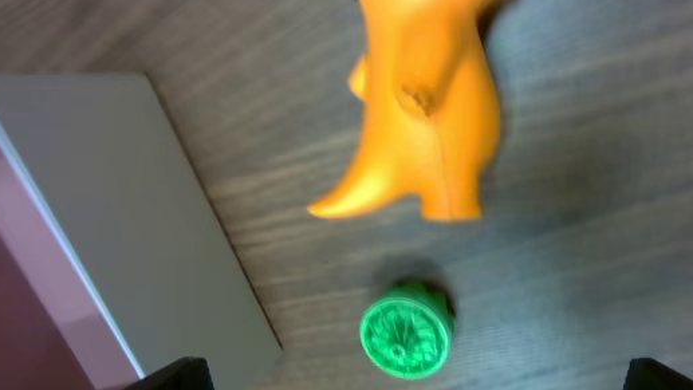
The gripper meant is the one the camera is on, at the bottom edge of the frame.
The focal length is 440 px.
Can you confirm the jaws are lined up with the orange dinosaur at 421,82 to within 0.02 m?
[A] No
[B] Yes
[A] No
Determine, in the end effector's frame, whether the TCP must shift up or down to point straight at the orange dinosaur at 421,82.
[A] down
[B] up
[B] up
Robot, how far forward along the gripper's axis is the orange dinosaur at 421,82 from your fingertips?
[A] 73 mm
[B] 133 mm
[A] 73 mm
